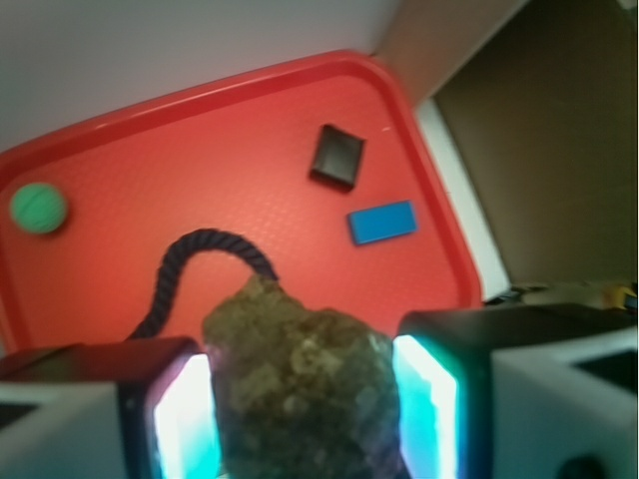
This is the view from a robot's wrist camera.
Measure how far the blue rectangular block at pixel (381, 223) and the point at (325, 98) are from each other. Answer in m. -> 0.130 m.
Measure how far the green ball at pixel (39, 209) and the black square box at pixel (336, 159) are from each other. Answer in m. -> 0.245 m.
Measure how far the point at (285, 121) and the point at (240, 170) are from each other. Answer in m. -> 0.062 m.
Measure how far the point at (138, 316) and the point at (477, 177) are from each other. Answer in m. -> 0.338 m.
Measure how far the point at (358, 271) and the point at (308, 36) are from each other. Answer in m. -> 0.210 m.
